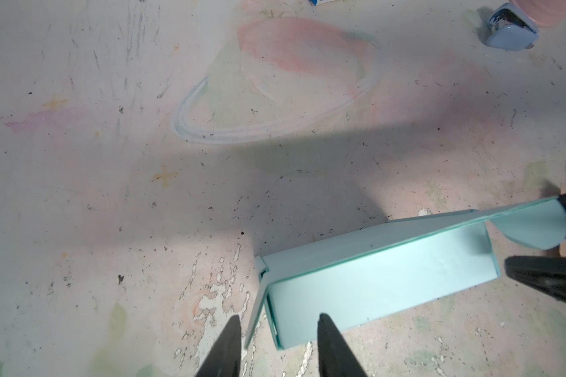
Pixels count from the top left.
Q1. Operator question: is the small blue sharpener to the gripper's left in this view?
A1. nope

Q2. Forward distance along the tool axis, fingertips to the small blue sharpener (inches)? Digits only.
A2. 11.1

